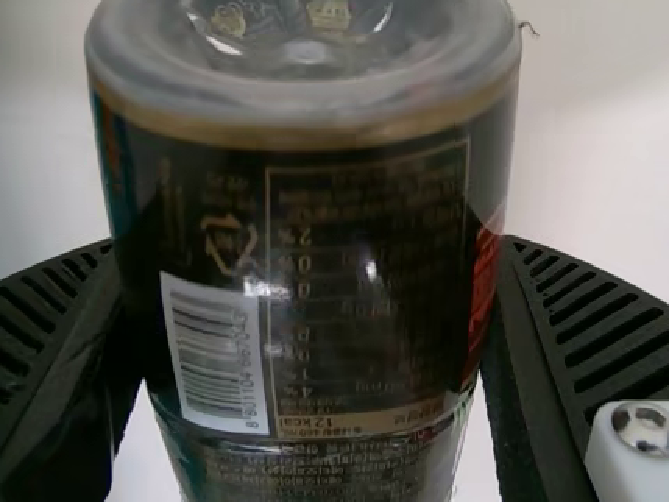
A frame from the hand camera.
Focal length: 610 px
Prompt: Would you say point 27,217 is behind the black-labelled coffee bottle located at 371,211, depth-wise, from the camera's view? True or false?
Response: True.

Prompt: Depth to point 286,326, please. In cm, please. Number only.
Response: 8.7

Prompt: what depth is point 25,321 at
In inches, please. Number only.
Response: 3.8

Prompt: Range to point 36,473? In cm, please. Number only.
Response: 7.4

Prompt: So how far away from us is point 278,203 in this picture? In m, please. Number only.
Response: 0.079

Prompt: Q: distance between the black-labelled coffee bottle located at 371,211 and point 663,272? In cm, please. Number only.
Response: 14.1

